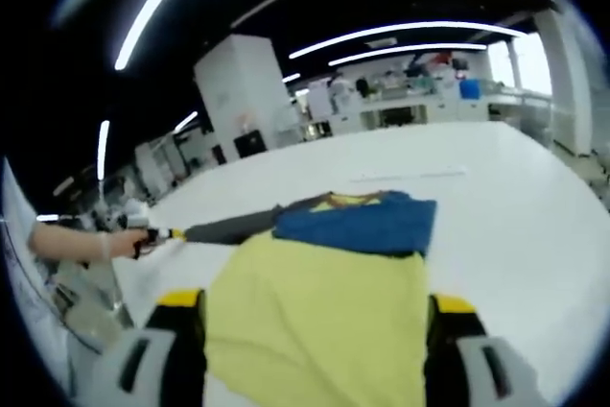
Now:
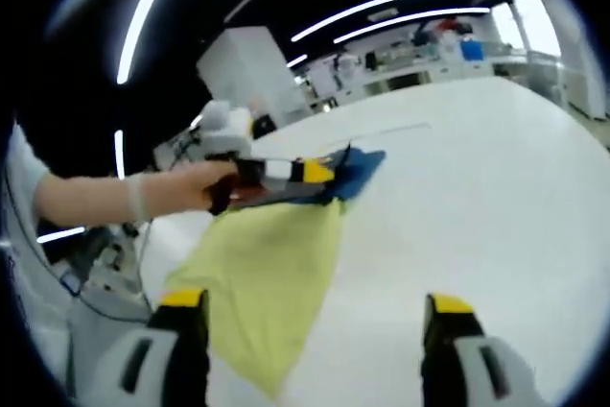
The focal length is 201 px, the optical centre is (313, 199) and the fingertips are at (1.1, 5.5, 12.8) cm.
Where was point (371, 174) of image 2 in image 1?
[432, 223]
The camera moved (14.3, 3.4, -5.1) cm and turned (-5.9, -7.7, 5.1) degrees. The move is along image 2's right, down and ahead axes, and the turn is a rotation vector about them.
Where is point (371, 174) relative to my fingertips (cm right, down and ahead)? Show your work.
Same point in image 1: (432, 223)
Lens distortion: too large to triangulate
Estimated depth ~ 31.1 cm
Right of the camera ~ 9.3 cm
Down from the camera ~ -4.1 cm
Offset = (right, down, depth) - fingertips = (9.3, -4.1, 31.1) - (1.1, 5.5, 12.8) = (8.2, -9.6, 18.3) cm
Between the fingers? no
